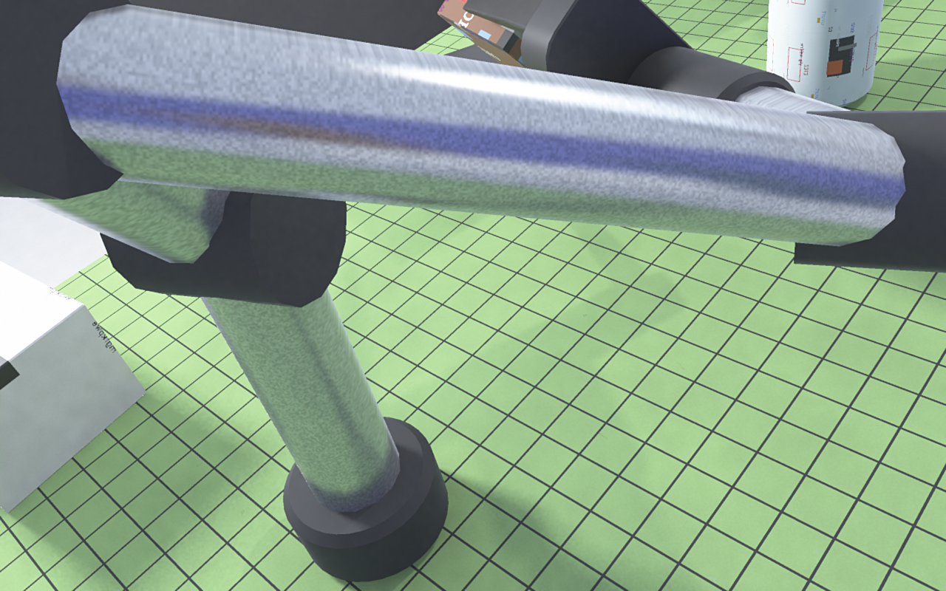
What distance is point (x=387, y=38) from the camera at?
199.7 cm
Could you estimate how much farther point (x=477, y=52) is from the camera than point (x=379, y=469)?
37.0 cm
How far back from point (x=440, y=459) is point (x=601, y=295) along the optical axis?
6.2 cm
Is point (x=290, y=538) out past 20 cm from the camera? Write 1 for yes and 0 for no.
1
